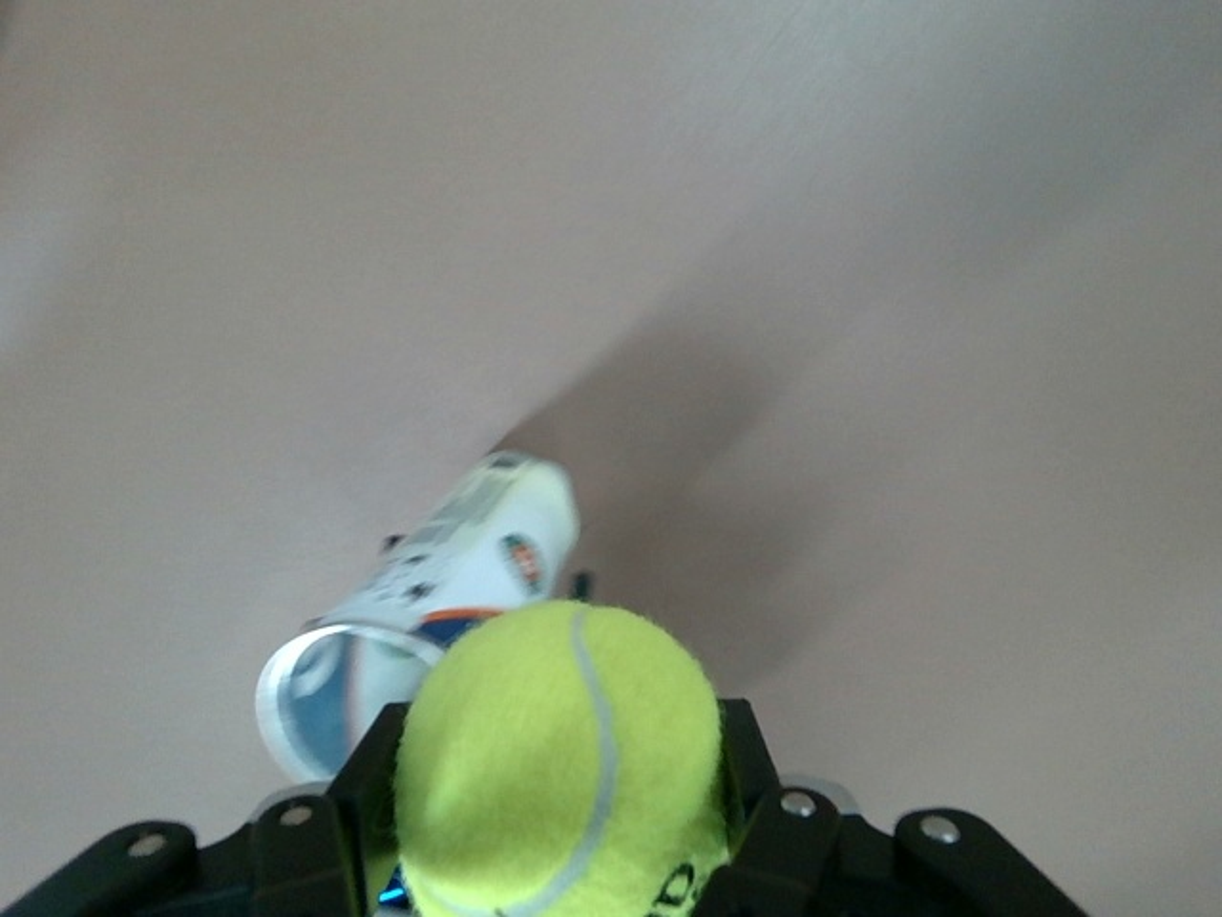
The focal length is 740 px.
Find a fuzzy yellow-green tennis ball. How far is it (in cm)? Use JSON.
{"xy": [558, 791], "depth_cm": 11.4}
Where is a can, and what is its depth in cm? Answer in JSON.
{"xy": [493, 545], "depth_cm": 31.4}
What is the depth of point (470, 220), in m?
0.393
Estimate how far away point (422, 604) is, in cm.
26.0
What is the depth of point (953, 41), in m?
0.341
